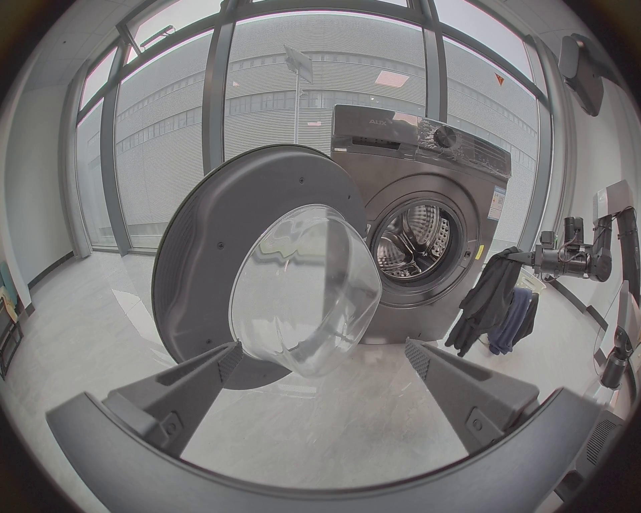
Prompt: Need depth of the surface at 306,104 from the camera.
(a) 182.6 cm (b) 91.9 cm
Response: b

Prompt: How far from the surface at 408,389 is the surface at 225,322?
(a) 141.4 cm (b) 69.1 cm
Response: b

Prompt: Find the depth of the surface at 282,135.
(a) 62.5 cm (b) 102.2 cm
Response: b

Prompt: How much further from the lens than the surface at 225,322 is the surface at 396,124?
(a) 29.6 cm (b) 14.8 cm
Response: b

